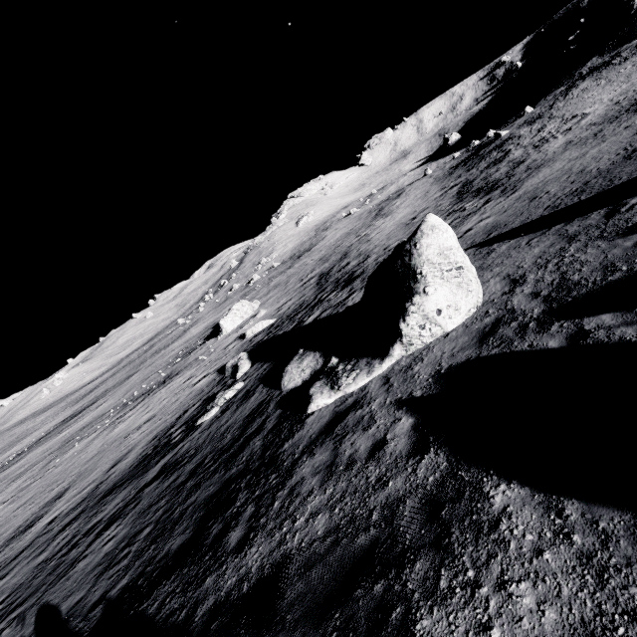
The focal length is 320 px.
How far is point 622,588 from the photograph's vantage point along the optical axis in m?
2.74

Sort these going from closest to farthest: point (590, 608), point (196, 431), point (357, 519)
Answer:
point (590, 608) < point (357, 519) < point (196, 431)

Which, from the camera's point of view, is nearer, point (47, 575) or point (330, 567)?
point (330, 567)

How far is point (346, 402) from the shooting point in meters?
8.72

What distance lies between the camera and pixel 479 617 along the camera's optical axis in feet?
10.0

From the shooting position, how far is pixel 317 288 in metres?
30.5

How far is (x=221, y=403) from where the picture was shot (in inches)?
642

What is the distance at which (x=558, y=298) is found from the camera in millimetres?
6996

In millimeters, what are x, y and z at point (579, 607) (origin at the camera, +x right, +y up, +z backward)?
(2273, -2516, -2771)

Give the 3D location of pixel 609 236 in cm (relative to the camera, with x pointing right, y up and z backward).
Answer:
(721, 203, -789)

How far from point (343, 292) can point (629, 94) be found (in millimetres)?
28710

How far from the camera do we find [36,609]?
957 cm

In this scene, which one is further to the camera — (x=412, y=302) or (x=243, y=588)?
(x=412, y=302)

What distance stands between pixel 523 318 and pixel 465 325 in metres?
1.44

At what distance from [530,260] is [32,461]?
45614mm

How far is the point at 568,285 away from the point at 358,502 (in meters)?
6.54

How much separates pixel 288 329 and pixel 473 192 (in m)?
20.3

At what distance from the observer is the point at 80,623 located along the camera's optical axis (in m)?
7.66

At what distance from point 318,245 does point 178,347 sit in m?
32.7

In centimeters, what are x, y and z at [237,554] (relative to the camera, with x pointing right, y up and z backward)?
(-159, -463, -624)

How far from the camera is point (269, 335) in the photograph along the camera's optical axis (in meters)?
24.5

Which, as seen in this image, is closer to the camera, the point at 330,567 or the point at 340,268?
the point at 330,567

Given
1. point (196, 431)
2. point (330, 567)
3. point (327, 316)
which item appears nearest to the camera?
point (330, 567)
